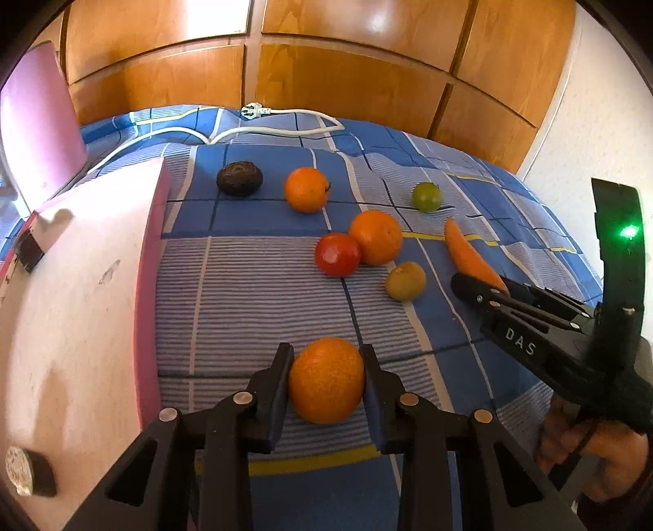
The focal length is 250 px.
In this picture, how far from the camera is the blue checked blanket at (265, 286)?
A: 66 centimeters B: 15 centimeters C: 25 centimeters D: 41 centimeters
B
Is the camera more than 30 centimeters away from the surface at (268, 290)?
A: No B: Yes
A
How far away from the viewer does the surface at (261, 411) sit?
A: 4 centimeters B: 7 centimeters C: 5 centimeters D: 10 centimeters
B
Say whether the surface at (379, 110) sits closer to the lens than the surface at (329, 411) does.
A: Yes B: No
B
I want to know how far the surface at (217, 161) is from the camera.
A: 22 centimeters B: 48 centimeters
A
